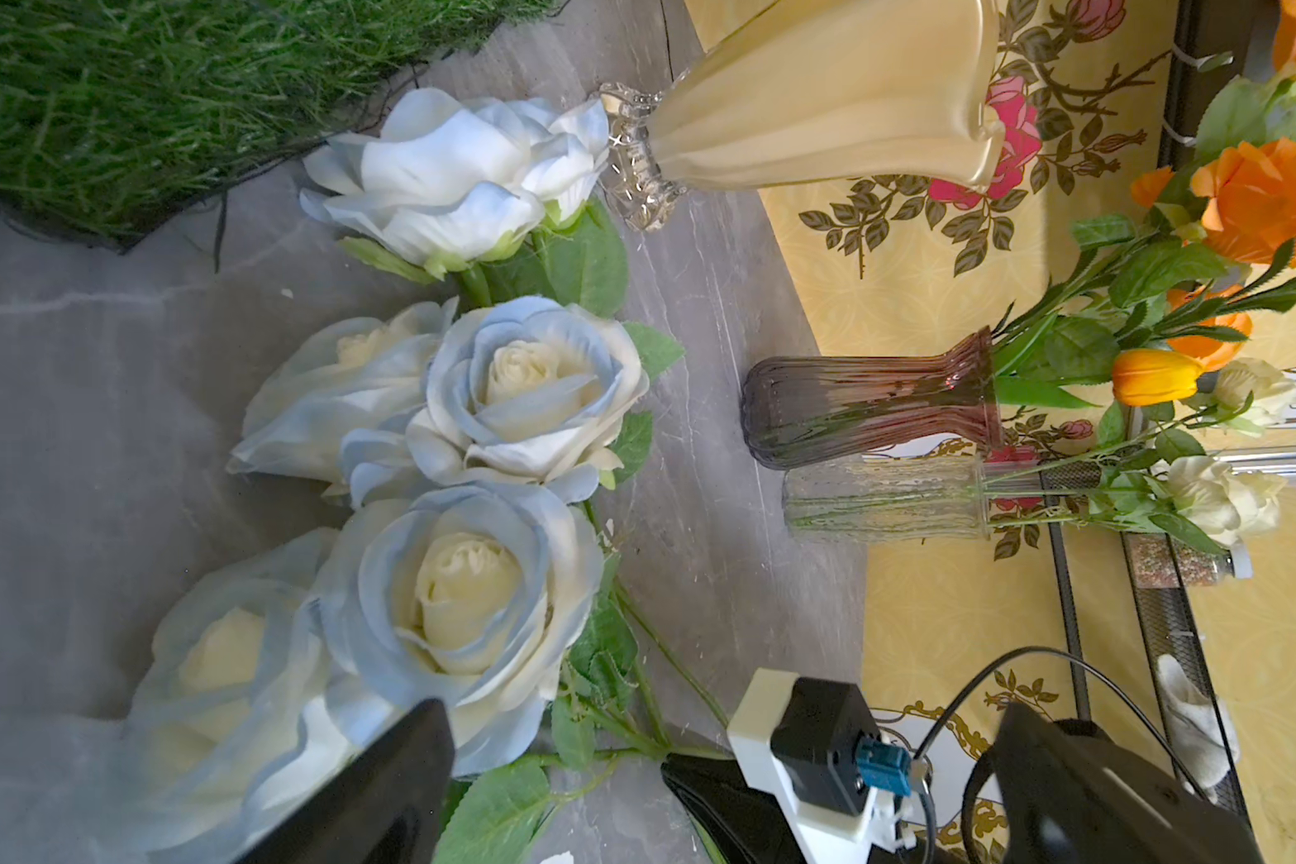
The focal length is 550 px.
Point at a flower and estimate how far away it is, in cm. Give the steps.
Position in the image: (1274, 190)
Edge pixels: (1260, 147), (1283, 242)
Span in pixels = √((1283 − 1260)² + (242 − 147)²) = 98 px
True span ≈ 5.1 cm
Depth = focal length × true span / span in pixels = 550 × 5.1 / 98 = 28.6 cm
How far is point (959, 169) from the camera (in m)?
0.299
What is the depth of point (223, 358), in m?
0.174
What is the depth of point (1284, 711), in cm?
64.8
